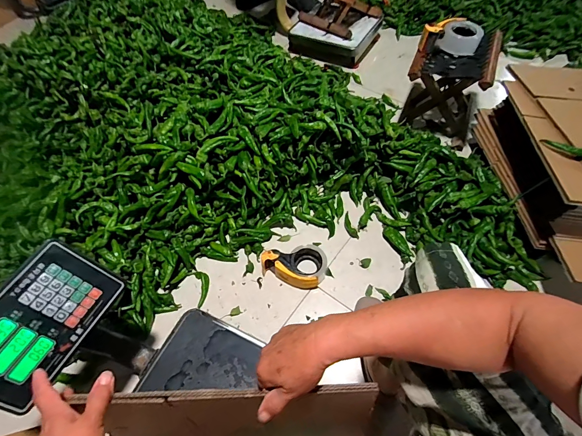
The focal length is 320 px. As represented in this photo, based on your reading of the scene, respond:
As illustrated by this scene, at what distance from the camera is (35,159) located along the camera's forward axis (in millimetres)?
1045

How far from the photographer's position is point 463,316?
303 mm

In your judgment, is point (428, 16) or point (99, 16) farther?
point (428, 16)

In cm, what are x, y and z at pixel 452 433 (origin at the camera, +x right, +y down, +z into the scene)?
(19.2, 25.7, 36.9)

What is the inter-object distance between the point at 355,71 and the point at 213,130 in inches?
29.79

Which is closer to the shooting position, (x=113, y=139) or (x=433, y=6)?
(x=113, y=139)

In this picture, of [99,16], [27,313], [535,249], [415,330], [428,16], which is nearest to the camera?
[415,330]

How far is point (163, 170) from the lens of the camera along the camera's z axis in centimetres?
85.3

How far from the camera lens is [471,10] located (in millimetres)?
1333

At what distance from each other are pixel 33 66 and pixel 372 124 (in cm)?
108.6

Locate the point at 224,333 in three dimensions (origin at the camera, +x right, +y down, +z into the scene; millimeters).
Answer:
(-152, 265, 719)

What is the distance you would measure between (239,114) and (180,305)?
0.57 meters

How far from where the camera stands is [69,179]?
93.5cm

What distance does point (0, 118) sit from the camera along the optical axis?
1.10 metres

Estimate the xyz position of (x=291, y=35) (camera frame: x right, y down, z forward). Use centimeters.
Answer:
(0.3, -75.9, 132.4)

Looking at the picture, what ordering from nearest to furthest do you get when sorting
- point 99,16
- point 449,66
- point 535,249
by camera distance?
1. point 535,249
2. point 449,66
3. point 99,16

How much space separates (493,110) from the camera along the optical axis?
101.7cm

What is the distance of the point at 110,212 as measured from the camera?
2.840 ft

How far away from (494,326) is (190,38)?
3.688 feet

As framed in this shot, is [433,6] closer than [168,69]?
No

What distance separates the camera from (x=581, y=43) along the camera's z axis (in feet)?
3.84

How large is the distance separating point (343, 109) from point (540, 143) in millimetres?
486

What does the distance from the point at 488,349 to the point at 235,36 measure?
1.16 m
